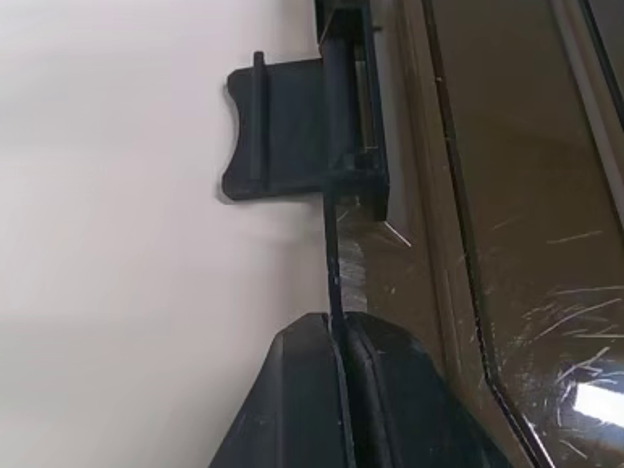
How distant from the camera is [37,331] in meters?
0.109

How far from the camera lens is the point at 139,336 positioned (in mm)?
108

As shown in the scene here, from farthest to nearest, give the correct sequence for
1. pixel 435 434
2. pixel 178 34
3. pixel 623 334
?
pixel 178 34, pixel 623 334, pixel 435 434

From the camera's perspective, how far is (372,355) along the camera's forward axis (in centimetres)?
7.7

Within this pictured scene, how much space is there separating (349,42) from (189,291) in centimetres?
6.2

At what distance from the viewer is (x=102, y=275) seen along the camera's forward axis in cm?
11.5

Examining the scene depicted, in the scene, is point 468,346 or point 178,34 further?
point 178,34

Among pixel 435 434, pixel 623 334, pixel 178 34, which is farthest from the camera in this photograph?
pixel 178 34

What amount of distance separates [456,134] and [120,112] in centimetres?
7.1

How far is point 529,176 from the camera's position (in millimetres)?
118

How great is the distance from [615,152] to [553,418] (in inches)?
2.14

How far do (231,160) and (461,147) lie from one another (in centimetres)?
4.4

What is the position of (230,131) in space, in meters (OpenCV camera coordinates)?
(-0.017, -0.021, 0.135)

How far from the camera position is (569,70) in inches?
5.24

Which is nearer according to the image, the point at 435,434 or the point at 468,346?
the point at 435,434

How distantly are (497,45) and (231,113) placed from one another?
57mm

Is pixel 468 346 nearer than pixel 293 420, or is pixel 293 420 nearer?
pixel 293 420

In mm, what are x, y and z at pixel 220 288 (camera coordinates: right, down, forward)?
(-16, 10, 113)

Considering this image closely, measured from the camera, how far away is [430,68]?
135mm

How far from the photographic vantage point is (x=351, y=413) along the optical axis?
6.9 centimetres

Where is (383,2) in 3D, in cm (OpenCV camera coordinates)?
(1.6, -5.2, 14.7)

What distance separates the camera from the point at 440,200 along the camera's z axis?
0.116 meters

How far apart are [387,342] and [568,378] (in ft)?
0.109
